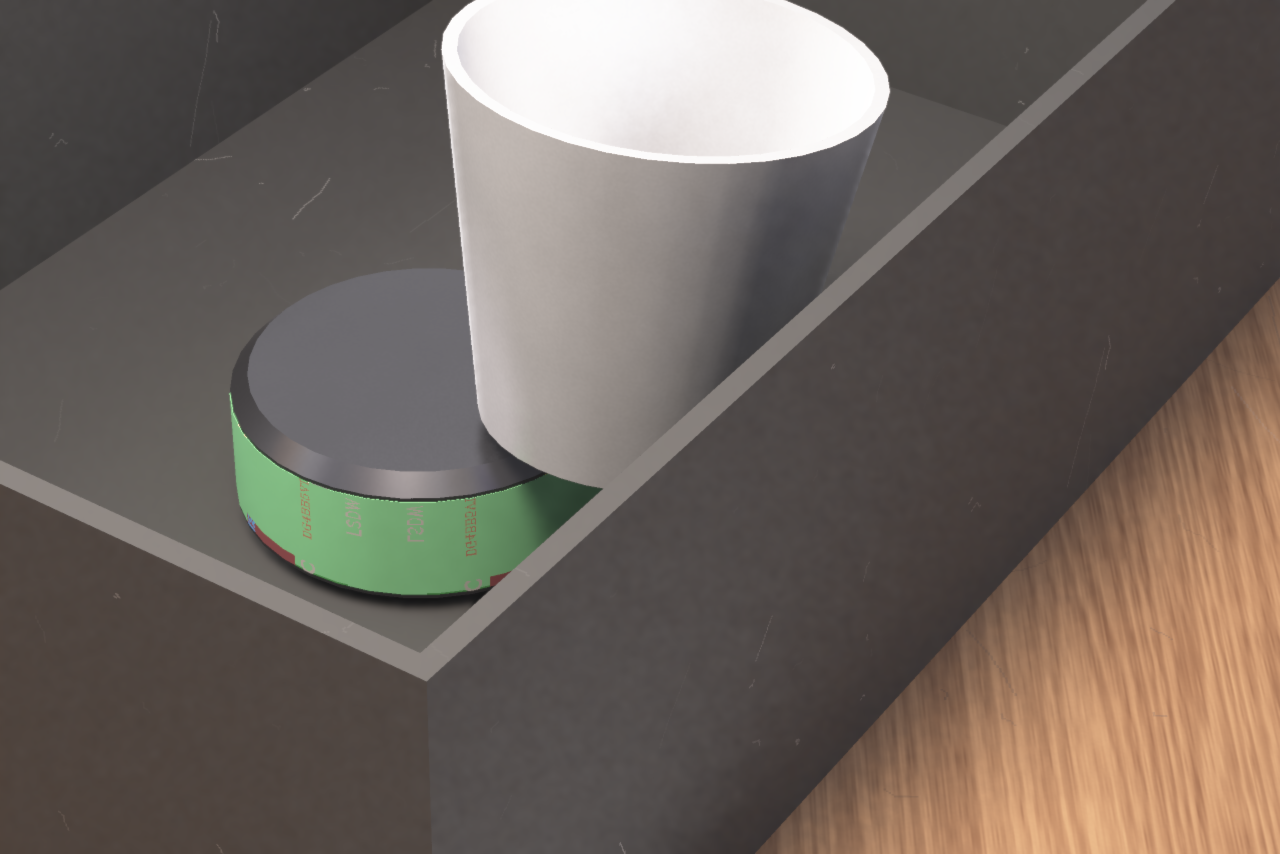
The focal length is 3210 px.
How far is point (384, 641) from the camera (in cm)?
50.3
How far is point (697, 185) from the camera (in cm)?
61.1
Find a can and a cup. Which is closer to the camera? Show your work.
Can: at (384, 445), depth ≈ 68.0 cm
Cup: at (635, 237), depth ≈ 61.8 cm
Depths: 61.8 < 68.0
Closer to the camera: cup
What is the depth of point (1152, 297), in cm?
72.7
